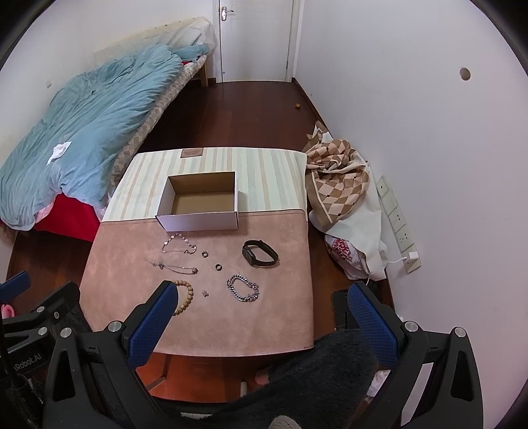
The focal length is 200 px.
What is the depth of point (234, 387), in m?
0.597
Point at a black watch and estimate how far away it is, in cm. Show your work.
Location: (250, 256)
Endpoints: (242, 253), (277, 253)
Span in the image = 277 - 242 = 35 px
Real span ≈ 7.3 cm
Distance = focal length * real span / span in the image = 200 * 7.3 / 35 = 41.7 cm
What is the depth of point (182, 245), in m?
0.441
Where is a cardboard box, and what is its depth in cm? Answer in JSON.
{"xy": [202, 201], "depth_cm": 50.4}
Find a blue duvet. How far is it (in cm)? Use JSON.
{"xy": [105, 109], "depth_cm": 60.1}
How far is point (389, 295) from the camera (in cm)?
74.4
